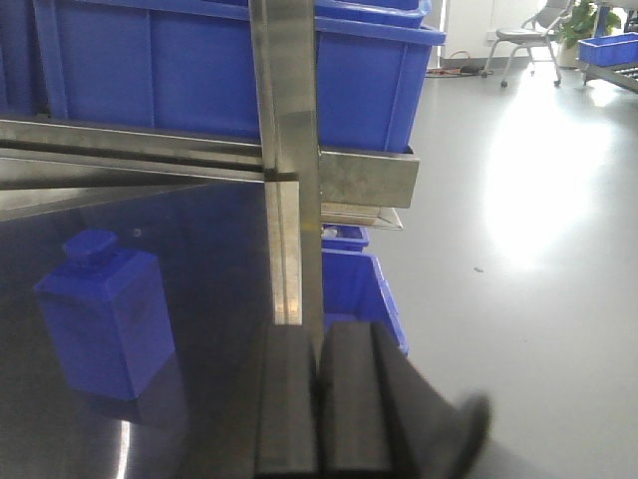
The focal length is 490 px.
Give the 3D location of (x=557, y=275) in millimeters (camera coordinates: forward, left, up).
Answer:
(1675, -803, -178)

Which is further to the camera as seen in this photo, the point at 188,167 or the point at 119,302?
the point at 188,167

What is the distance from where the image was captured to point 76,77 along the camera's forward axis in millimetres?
571

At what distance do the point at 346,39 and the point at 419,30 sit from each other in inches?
3.29

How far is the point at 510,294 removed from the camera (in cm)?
158.6

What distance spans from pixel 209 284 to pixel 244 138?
0.264 m

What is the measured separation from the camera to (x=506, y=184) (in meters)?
2.346

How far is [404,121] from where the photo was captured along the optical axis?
641mm

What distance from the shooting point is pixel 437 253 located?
1.811m

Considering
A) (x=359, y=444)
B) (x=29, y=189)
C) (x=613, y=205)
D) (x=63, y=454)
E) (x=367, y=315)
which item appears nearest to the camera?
(x=359, y=444)

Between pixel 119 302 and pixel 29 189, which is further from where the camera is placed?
pixel 29 189

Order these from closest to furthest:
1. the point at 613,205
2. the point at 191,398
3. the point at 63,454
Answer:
the point at 63,454 < the point at 191,398 < the point at 613,205

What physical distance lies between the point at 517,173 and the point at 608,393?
1.435 m

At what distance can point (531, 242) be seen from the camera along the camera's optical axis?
1.868 m

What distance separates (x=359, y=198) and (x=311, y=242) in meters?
0.117

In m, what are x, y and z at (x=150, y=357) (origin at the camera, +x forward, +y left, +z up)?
(0.282, 0.097, -0.077)

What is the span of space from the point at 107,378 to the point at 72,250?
0.075 metres

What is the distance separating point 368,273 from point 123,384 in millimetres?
934

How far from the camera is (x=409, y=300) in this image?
156.9 centimetres

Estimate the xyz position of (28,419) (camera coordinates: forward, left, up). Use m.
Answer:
(0.255, 0.151, -0.102)

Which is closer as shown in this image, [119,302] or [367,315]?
[119,302]

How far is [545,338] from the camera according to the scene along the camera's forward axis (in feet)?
4.610

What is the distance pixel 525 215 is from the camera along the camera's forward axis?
2.070m
